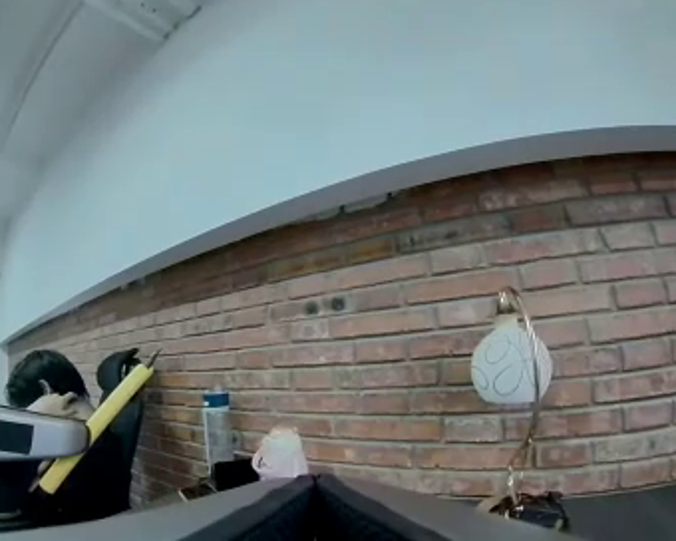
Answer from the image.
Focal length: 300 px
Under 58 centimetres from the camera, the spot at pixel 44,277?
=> no
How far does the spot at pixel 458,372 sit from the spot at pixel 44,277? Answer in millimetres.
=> 2275 millimetres
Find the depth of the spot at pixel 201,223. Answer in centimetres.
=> 78.4 centimetres
